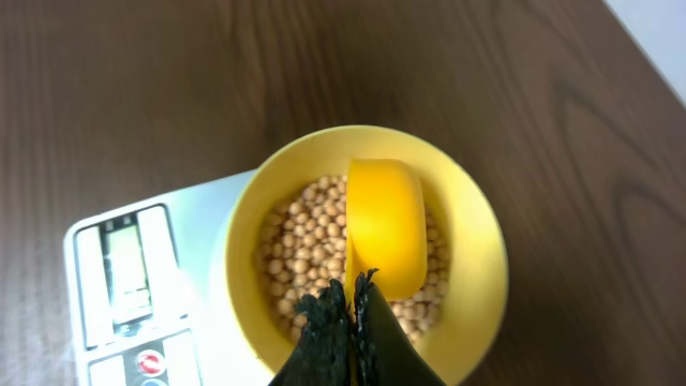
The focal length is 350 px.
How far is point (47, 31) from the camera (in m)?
0.26
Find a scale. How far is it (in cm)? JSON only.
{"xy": [155, 330], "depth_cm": 18.4}
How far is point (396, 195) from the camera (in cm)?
13.3
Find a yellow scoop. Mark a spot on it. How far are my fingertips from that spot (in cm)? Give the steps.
Where the fingertips would meet: pixel (339, 318), depth ≈ 9.5 cm
Yellow scoop: pixel (387, 228), depth ≈ 12.8 cm
Forward = object depth − fingertip depth = 12.8 − 9.5 = 3.3 cm
Right of the fingertips ≈ 1.8 cm
Down from the fingertips ≈ -2.1 cm
Straight-line distance = √(forward² + right² + down²) = √(3.3² + 1.8² + (-2.1)²) = 4.3 cm
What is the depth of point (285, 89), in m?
0.26
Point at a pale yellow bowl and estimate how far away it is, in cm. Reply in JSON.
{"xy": [308, 166], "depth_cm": 17.8}
